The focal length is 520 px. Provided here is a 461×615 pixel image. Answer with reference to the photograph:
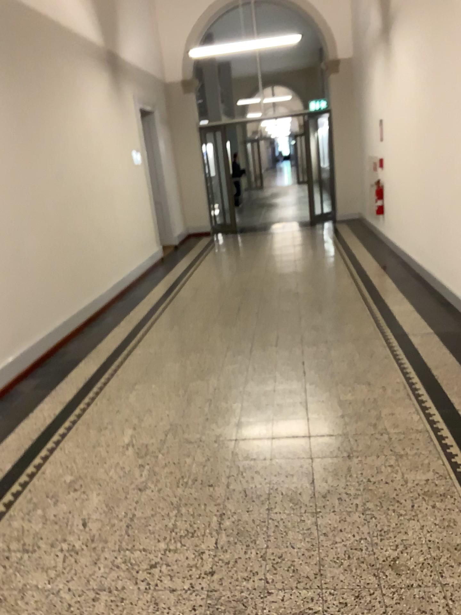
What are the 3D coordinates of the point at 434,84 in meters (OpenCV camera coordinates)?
(1.81, -1.97, 4.60)

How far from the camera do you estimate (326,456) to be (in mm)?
2543

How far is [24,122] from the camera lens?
4.47 m

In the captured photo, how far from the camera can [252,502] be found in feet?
7.48

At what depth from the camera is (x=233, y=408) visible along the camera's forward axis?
3.14 meters

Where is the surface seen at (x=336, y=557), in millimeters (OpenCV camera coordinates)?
(388, 932, 1917)

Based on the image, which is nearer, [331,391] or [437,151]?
[331,391]

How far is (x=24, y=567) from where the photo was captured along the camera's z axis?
2.06m

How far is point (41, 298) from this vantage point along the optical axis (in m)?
4.44

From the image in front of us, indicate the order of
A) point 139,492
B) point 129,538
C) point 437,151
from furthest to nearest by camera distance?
point 437,151 → point 139,492 → point 129,538

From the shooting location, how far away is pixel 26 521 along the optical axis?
7.68 feet

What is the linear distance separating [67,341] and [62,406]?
4.65ft

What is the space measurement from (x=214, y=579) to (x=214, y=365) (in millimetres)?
2000

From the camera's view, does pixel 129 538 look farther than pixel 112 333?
No

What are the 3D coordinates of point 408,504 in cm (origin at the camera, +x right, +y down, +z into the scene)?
(73, 82, 215)

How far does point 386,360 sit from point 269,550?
1.93 metres

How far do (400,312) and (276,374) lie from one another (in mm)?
1537

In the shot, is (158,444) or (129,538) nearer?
(129,538)

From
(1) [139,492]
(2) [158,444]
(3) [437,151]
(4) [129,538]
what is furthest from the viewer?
(3) [437,151]

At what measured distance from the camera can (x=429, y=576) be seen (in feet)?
5.89

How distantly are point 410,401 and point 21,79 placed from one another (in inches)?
160

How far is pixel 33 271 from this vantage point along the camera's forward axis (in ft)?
14.3

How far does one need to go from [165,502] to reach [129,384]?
4.64ft
